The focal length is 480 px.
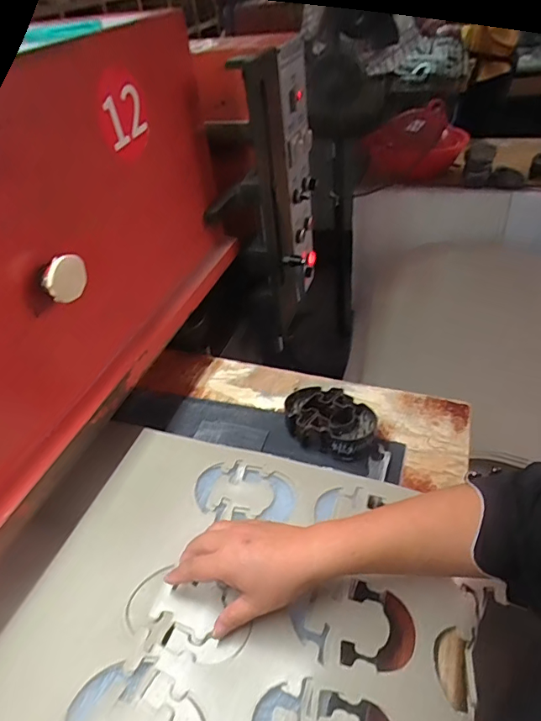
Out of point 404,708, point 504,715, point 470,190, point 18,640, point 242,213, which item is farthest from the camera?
point 470,190

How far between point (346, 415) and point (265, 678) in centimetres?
33.1

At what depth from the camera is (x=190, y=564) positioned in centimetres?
43.7

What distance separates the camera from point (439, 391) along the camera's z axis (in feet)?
6.18

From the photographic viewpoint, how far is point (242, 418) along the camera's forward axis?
2.332 feet

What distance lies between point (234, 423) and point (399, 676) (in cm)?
37.6

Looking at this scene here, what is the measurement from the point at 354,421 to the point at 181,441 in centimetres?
23.5

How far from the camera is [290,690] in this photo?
407 millimetres

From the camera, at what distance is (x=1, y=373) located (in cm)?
51.5

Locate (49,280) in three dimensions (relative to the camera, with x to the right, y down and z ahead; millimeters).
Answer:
(-219, -80, 473)

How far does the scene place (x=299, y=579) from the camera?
1.339ft

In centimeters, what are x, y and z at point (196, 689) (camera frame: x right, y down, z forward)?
(-6.5, 28.6, 41.3)

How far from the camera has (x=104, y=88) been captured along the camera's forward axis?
551 millimetres

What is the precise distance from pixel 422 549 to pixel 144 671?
0.882ft

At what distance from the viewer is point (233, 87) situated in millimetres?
838

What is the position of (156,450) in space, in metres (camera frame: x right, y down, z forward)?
(-0.149, 0.118, 0.621)

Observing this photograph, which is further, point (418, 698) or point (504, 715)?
point (418, 698)

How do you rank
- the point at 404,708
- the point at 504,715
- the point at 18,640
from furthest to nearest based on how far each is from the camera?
1. the point at 18,640
2. the point at 404,708
3. the point at 504,715

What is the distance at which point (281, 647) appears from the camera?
1.411 ft

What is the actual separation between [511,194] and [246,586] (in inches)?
90.85

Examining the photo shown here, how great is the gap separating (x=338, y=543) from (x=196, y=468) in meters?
0.24

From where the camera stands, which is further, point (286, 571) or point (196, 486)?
point (196, 486)

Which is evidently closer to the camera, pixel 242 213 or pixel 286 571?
pixel 286 571
